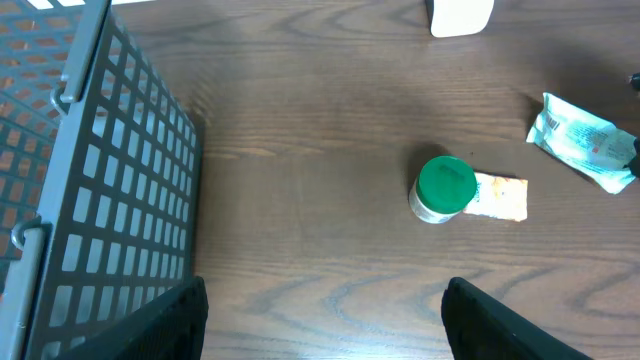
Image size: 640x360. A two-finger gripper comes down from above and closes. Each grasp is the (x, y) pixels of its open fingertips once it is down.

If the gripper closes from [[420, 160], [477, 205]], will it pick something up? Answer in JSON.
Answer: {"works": true}

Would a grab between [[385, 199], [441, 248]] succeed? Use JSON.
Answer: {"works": false, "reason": "misses"}

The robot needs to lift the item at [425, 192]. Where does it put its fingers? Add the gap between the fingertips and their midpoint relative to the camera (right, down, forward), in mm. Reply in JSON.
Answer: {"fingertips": [[413, 167], [470, 213]], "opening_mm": 86, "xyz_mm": [144, 12, 394]}

